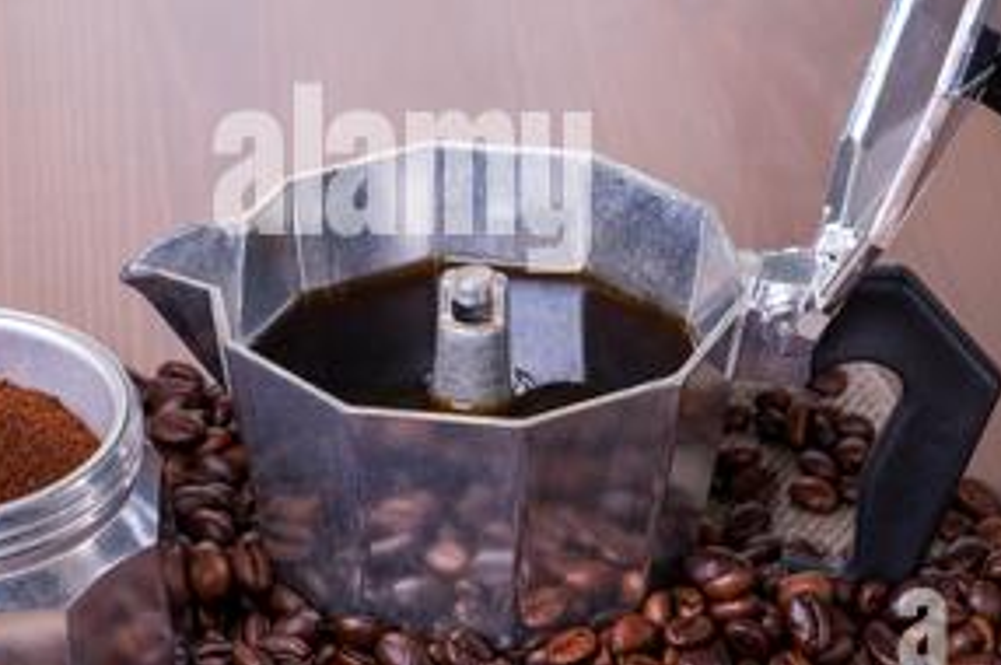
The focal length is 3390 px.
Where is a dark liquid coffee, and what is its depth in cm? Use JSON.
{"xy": [540, 320], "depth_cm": 63.7}
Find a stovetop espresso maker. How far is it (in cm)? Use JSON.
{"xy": [544, 306], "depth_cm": 63.8}
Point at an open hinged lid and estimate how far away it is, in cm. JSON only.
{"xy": [960, 36], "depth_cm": 55.4}
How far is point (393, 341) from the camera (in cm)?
63.3
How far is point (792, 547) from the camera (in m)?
0.65
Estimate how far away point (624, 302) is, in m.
0.63
